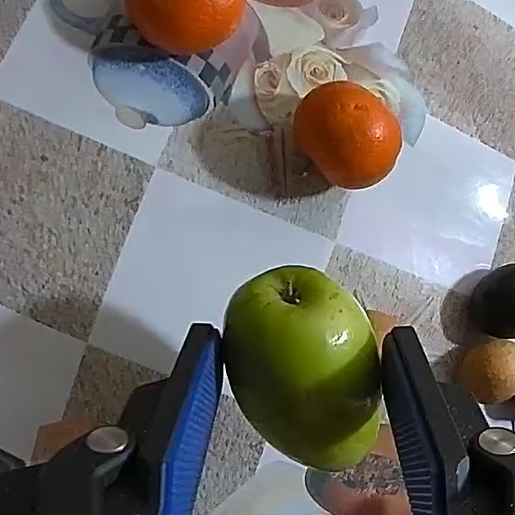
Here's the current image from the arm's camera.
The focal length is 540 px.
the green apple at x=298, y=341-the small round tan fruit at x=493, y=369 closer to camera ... green apple
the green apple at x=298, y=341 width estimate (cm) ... 3.3
